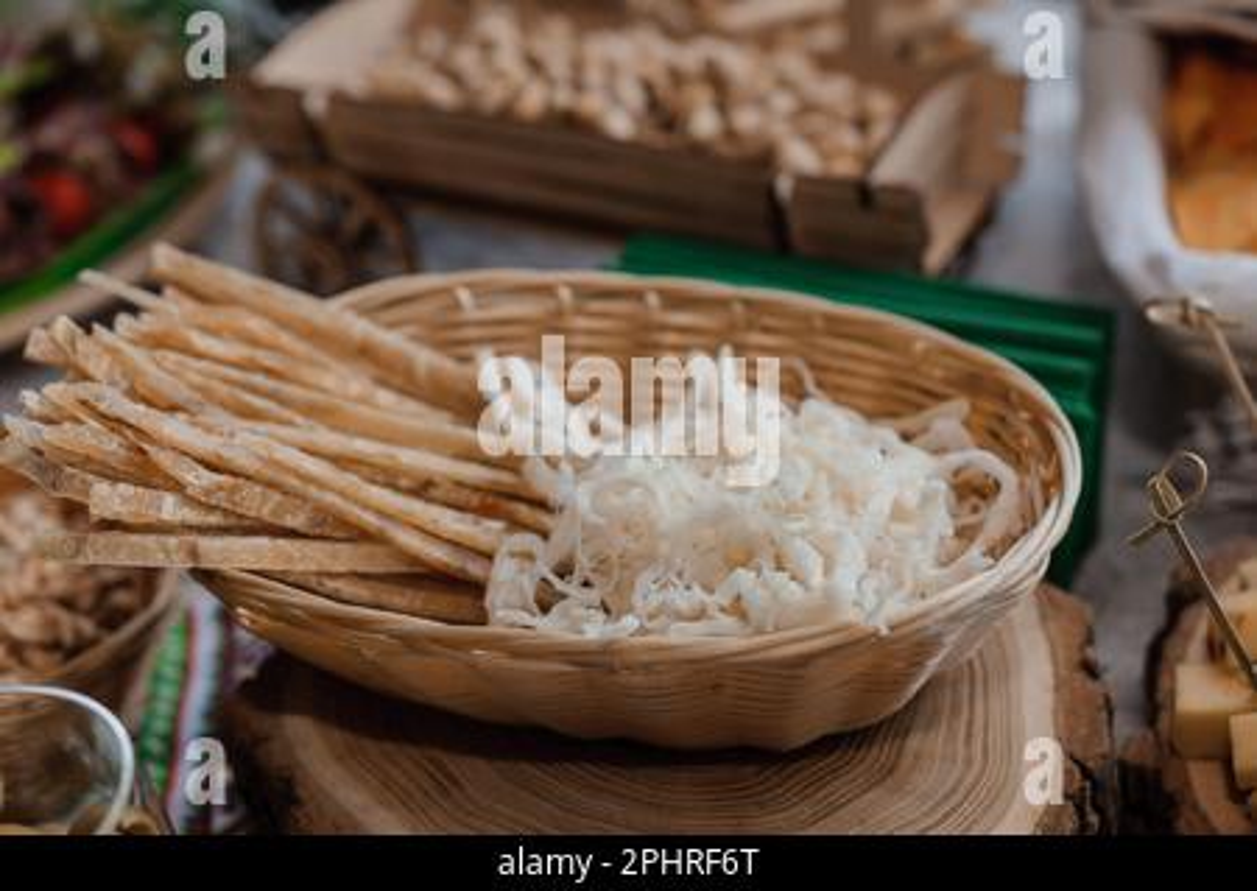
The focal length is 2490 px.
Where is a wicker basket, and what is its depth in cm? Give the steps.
Position in the image: (663, 666)
Opposite edges: (227, 599), (1074, 456)
Apparent size = √((1074 − 227)² + (599 − 456)²) = 859 px
Real size ≈ 22.7 cm
Depth = focal length × real size ÷ apparent size = 2490 × 22.7 ÷ 859 = 65.8 cm
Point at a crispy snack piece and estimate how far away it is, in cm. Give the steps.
Position in the image: (294, 484)
Opposite edges: (76, 384), (484, 568)
Apparent size = √((484 − 76)² + (568 − 384)²) = 448 px
Real size ≈ 12.0 cm
Depth = focal length × real size ÷ apparent size = 2490 × 12.0 ÷ 448 = 66.7 cm
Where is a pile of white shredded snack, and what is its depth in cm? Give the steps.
Position in the image: (761, 534)
Opposite edges: (493, 573), (1018, 490)
Apparent size = √((1018 − 493)² + (573 − 490)²) = 532 px
Real size ≈ 14.2 cm
Depth = focal length × real size ÷ apparent size = 2490 × 14.2 ÷ 532 = 66.5 cm
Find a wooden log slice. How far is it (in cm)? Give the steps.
Position in the image: (705, 791)
Opposite edges: (236, 766), (1107, 741)
Apparent size = √((1107 − 236)² + (766 − 741)²) = 871 px
Real size ≈ 23.8 cm
Depth = focal length × real size ÷ apparent size = 2490 × 23.8 ÷ 871 = 68.0 cm
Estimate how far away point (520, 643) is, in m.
0.63
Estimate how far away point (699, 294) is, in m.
0.76
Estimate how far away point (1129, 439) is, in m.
0.89
